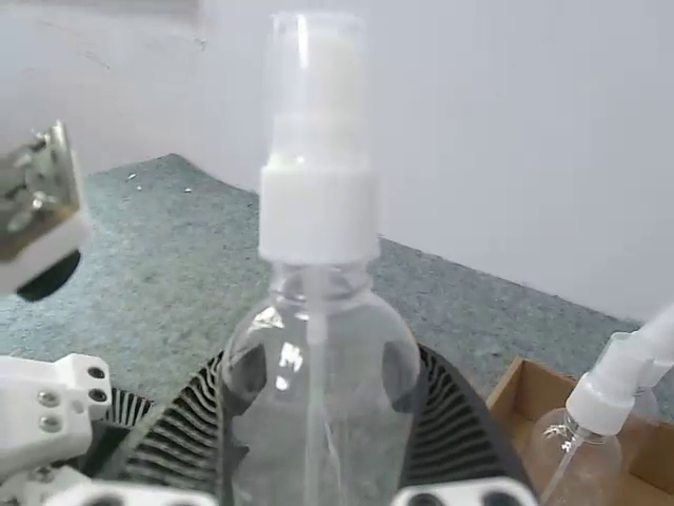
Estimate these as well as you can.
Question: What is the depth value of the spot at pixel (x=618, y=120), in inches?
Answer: 15.5

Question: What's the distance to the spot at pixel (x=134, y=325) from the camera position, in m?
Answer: 0.430

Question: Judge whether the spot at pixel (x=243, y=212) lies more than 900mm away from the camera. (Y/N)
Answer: N

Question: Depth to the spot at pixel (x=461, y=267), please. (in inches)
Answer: 20.7

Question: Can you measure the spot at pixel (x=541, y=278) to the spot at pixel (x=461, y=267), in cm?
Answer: 8.3

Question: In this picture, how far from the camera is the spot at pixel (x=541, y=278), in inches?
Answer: 19.2

